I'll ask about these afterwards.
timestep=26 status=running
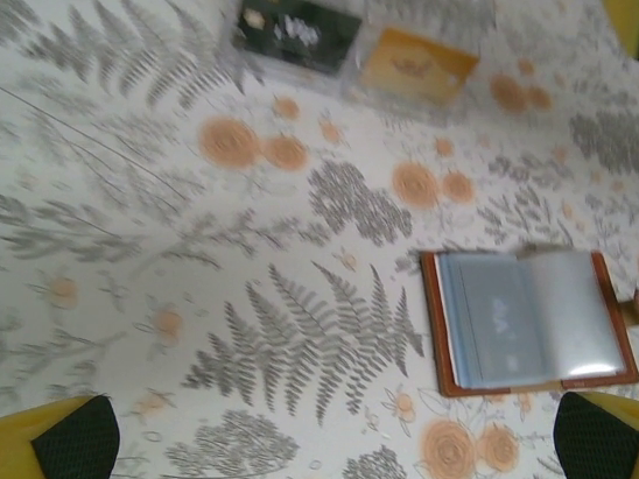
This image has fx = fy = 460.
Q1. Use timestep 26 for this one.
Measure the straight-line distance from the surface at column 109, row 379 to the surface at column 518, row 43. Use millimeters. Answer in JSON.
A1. {"estimate_mm": 497}

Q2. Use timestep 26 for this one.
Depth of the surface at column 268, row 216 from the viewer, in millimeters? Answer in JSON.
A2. {"estimate_mm": 305}

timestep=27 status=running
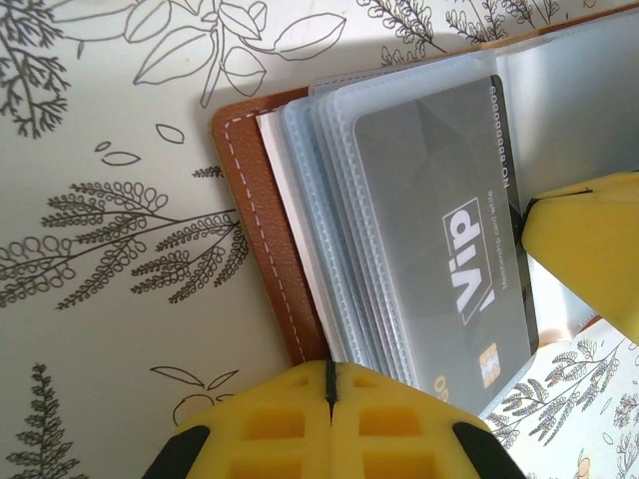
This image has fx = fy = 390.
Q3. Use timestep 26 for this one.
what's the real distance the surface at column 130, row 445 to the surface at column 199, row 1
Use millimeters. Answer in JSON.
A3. {"estimate_mm": 315}

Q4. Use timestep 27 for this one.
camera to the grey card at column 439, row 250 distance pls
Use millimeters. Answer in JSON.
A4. {"estimate_mm": 90}

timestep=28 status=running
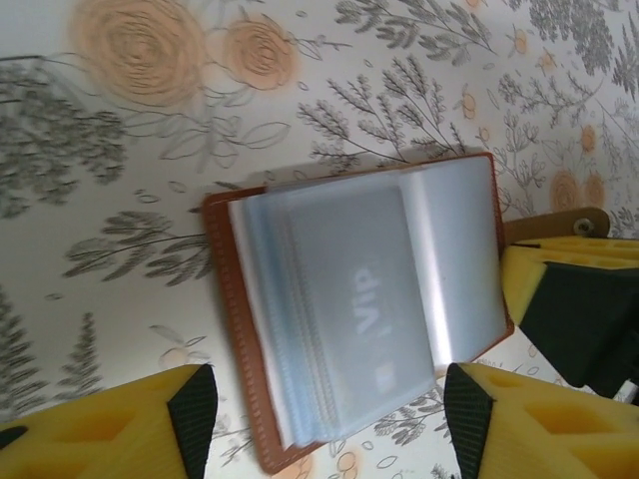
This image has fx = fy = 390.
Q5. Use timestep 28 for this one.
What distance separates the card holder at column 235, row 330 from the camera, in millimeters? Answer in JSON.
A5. {"estimate_mm": 135}

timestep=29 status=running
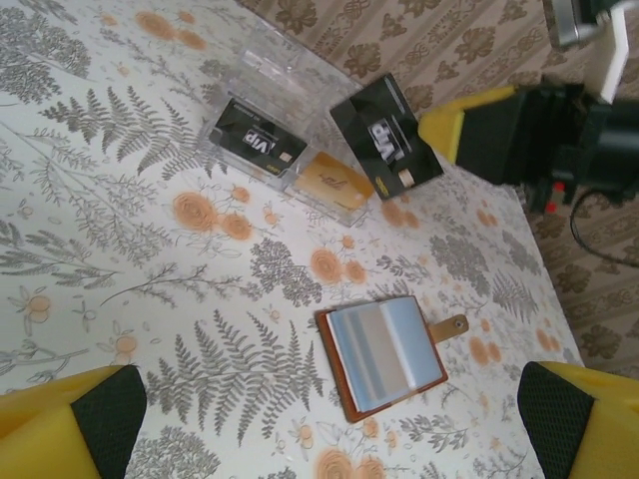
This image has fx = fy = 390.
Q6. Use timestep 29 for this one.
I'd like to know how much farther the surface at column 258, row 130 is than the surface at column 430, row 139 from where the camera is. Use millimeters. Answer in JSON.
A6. {"estimate_mm": 120}

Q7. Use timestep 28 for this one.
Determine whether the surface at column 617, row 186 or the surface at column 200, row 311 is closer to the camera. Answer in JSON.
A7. {"estimate": "surface at column 200, row 311"}

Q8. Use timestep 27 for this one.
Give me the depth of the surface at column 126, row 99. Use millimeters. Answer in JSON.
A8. {"estimate_mm": 71}

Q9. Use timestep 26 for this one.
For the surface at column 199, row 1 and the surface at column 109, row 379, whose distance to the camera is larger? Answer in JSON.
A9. {"estimate": "surface at column 199, row 1"}

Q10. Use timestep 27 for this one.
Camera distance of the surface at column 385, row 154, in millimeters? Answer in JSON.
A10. {"estimate_mm": 79}

